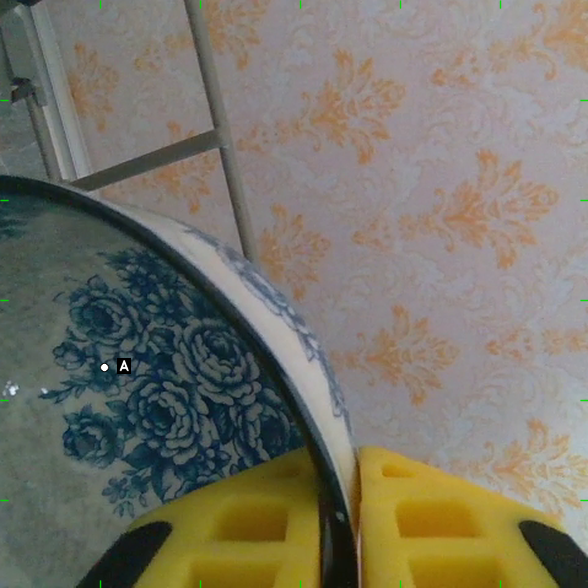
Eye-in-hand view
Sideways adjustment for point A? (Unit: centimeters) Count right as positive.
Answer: -6.6
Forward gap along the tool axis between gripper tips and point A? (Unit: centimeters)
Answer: 4.0
